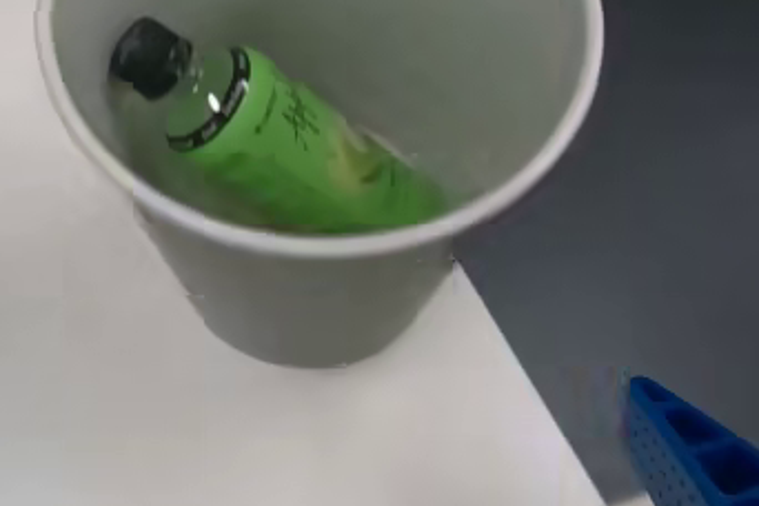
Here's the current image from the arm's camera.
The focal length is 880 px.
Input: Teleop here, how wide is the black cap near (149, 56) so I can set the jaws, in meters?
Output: 0.031 m
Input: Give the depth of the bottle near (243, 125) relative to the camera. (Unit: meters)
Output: Close to 0.401 m.
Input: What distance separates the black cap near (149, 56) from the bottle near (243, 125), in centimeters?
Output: Just about 5.2 cm.
